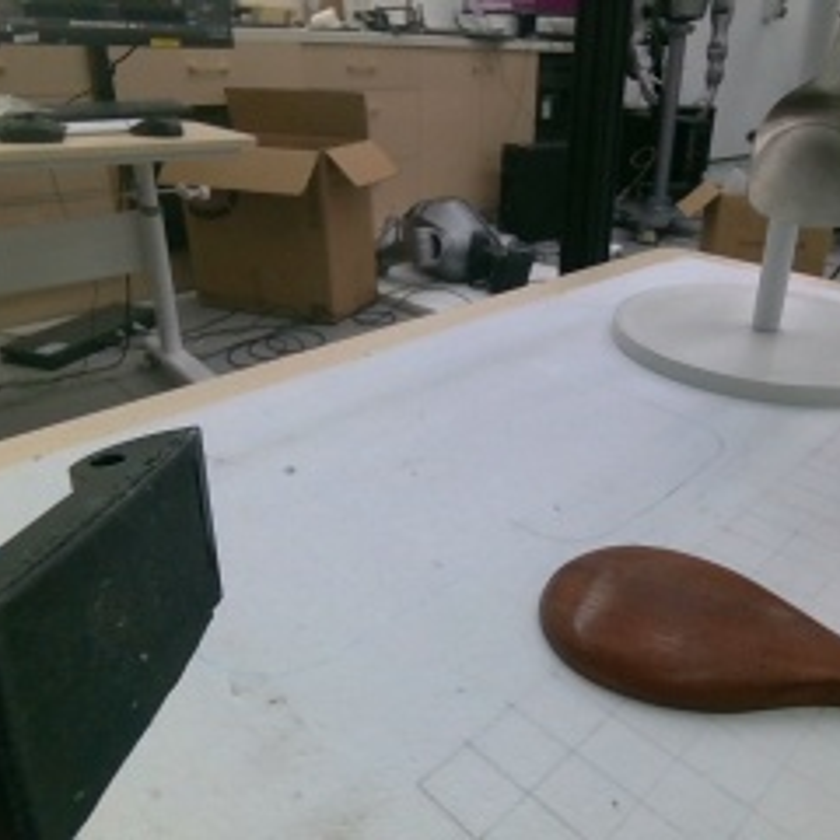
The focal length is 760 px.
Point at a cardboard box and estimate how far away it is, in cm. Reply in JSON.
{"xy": [281, 239], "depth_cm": 227.9}
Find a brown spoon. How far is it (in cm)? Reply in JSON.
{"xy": [663, 624], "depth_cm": 25.1}
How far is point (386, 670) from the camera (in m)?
0.25
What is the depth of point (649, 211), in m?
3.77
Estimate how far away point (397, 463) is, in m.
0.37
